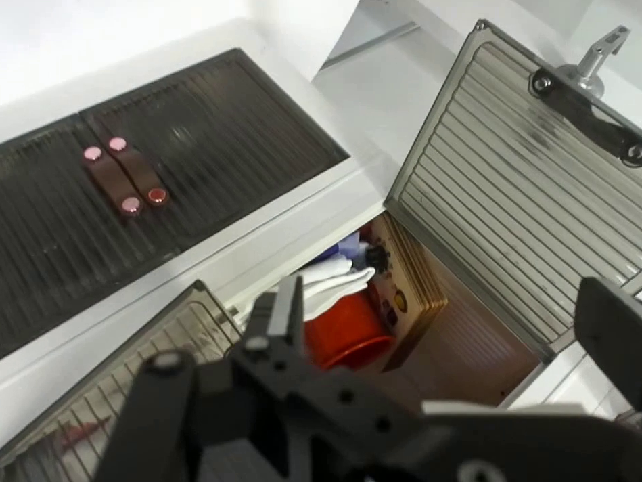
Query: Any idea how far the red container located at 349,331 is from the spot at 55,371?
Result: Approximately 0.258 meters.
Query: How far is the red container located at 349,331 from where the picture was taken?
Result: Roughly 0.503 meters.
Query: depth of the spot at 55,371
Result: Around 0.388 meters.
Query: Compare the depth of the spot at 367,244 and the spot at 637,377. Which is farther?
Result: That would be the spot at 367,244.
Query: Distance of the spot at 107,248 from the lens?
Result: It's 0.444 meters away.
Query: Let me know the depth of the spot at 116,224.
Result: Around 0.455 meters.
Query: How far does the camera sit from the spot at 379,192?
Result: It's 0.486 meters away.
